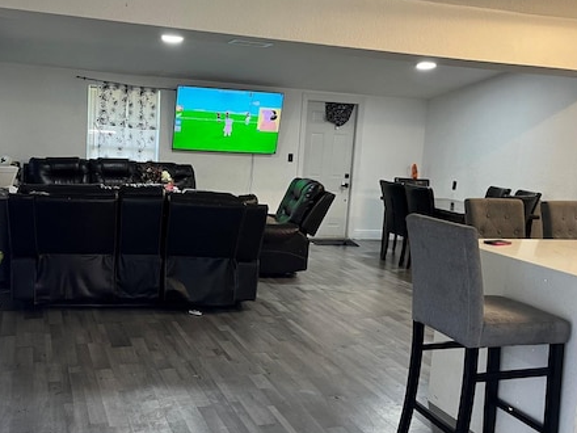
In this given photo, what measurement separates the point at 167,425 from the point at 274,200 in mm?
6099

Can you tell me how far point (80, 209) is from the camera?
4044 millimetres

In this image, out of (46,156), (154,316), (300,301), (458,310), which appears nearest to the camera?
(458,310)

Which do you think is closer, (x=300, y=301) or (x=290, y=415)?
(x=290, y=415)

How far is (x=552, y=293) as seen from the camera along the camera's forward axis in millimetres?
2534

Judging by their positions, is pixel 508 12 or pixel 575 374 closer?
pixel 575 374

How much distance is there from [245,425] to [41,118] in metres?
5.97

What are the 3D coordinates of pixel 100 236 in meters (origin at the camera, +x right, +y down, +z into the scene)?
(-1.37, 0.15, 4.21)

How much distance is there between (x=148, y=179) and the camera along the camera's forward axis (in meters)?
7.01

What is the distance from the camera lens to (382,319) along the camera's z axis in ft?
15.7

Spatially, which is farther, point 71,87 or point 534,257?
point 71,87

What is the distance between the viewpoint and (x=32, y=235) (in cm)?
408

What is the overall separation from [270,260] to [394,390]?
9.02ft

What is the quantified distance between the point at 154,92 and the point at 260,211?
4.10 metres

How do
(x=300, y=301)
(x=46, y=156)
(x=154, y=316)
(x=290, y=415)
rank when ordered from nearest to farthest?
(x=290, y=415) < (x=154, y=316) < (x=300, y=301) < (x=46, y=156)

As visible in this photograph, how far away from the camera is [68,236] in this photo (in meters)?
4.14

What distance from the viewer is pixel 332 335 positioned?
14.1ft

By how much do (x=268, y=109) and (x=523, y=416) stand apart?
248 inches

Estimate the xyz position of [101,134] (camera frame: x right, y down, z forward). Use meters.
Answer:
(-2.50, -1.10, 7.75)

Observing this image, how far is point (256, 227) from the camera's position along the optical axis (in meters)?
4.55

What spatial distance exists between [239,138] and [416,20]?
12.1ft

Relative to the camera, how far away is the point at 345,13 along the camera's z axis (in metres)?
4.77

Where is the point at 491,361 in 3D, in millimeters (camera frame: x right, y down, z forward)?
(884, 637, 2690)
